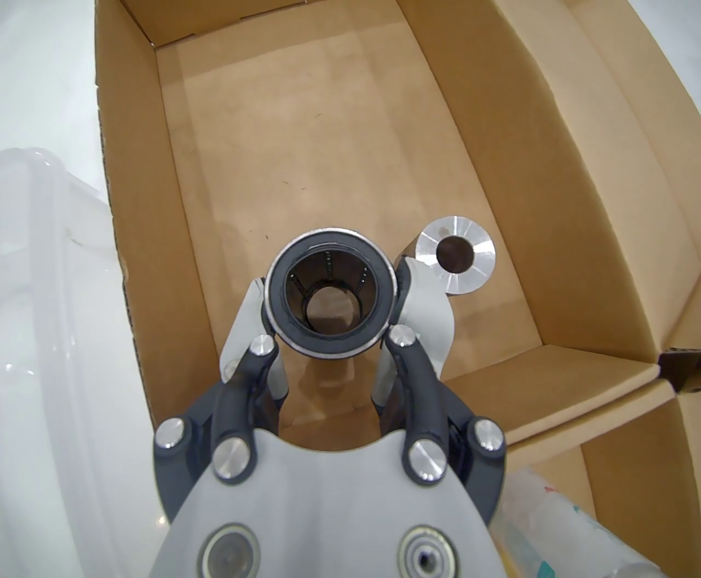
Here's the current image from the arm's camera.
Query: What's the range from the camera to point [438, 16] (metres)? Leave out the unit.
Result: 0.164
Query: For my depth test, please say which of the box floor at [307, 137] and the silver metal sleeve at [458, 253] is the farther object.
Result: box floor
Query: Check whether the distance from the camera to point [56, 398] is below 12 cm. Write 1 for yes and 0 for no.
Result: 1
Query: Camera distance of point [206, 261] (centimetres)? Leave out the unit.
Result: 17.3
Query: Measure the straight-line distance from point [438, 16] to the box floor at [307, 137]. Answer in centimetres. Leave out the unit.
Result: 12.1
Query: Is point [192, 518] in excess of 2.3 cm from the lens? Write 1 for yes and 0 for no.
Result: 1
